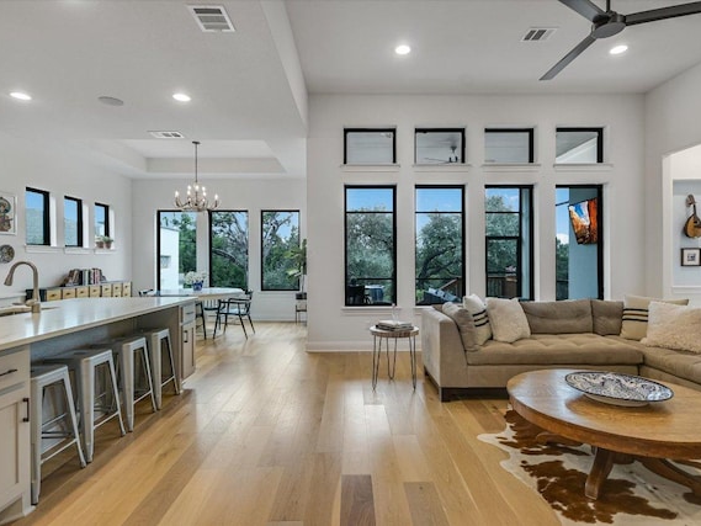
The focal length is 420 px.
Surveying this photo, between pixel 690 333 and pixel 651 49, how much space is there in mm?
3162

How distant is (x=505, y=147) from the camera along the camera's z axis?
19.5 feet

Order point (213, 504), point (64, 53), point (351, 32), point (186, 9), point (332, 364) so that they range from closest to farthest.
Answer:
point (213, 504) → point (186, 9) → point (64, 53) → point (351, 32) → point (332, 364)

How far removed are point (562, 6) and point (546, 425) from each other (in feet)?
12.0

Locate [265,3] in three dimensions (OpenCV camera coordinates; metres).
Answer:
(-0.58, -1.78, 2.87)

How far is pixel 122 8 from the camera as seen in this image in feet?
9.18

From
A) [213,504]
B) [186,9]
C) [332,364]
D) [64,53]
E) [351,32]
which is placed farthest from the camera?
[332,364]

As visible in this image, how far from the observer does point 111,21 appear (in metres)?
2.96

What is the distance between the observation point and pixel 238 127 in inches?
211

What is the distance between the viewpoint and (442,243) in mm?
5960

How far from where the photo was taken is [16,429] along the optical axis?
81.4 inches

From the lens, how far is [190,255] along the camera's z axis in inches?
366

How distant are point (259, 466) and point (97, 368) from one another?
176 cm

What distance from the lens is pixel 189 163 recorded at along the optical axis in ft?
28.0

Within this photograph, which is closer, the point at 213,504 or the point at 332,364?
the point at 213,504

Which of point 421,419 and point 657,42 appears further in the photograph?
point 657,42

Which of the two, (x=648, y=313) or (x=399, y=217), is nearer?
(x=648, y=313)

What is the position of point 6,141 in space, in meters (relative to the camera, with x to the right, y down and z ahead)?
(-4.61, -1.64, 5.69)

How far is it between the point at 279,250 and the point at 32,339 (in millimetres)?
7068

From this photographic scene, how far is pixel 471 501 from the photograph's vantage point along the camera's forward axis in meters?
2.14

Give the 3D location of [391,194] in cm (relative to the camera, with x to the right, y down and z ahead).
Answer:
(59, -100, 602)

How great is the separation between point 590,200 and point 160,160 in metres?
7.82

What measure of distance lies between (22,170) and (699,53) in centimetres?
876
